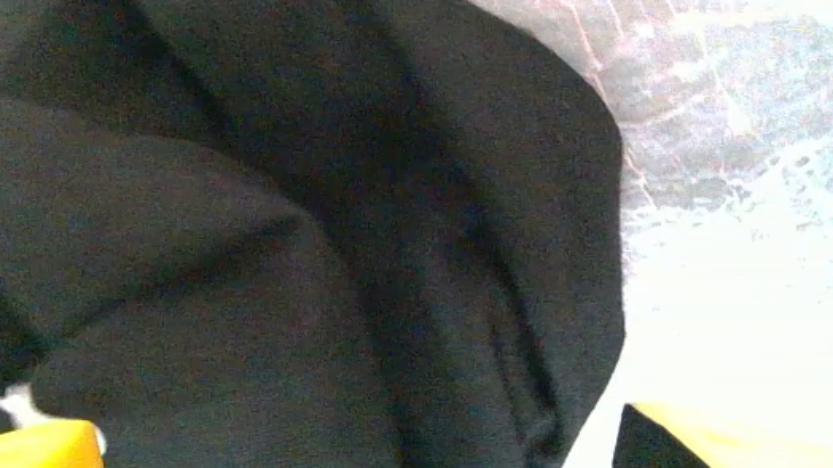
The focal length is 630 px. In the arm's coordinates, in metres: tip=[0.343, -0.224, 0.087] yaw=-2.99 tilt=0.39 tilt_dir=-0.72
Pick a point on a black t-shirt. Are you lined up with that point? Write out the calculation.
Black t-shirt: pixel (322, 266)
Going straight down, the gripper lands at: (428, 295)
Error right in the image ≈ -0.012 m
Error up in the image ≈ 0.020 m
Image right, in the arm's axes = (cos(yaw), sin(yaw)) = (cos(-2.99), sin(-2.99)) = (-0.989, -0.151)
Image up, in the arm's axes = (-sin(yaw), cos(yaw)) = (0.151, -0.989)
Move = error right × image right + error up × image up = -0.012 × (-0.989, -0.151) + 0.020 × (0.151, -0.989) = (0.015, -0.018) m
Goal = tip + move = (0.343, -0.224) + (0.015, -0.018) = (0.358, -0.242) m
Distance to move = √(0.015² + (-0.018)²) = 0.023 m
Lined up (within 0.02 m)? 0.023 ≥ 0.02, so no
